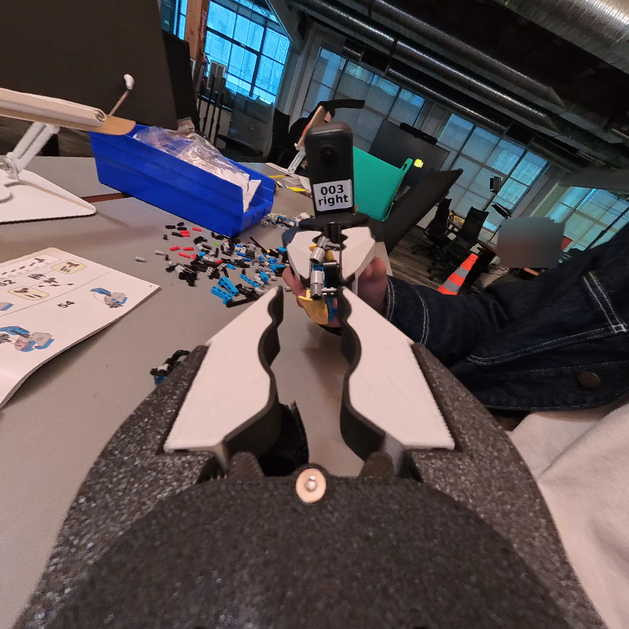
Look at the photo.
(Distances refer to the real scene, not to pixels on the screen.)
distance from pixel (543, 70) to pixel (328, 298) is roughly 568.8 centimeters
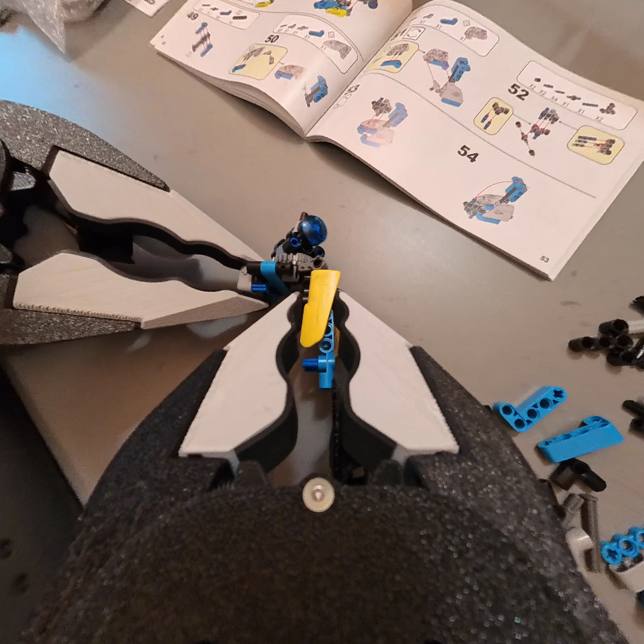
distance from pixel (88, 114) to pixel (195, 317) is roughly 24.9 centimeters
